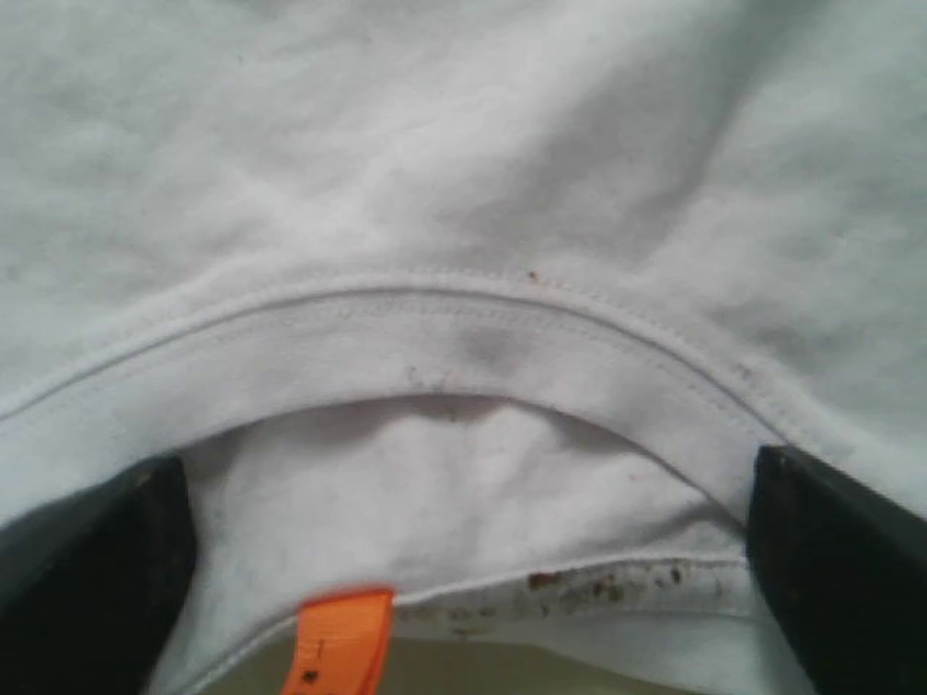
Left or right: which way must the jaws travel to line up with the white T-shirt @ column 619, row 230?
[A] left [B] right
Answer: B
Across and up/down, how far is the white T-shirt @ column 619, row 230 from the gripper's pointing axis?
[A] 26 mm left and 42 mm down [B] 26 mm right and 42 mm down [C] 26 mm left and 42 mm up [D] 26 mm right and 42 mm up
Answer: D
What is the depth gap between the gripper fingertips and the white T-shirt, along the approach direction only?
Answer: 1 inch
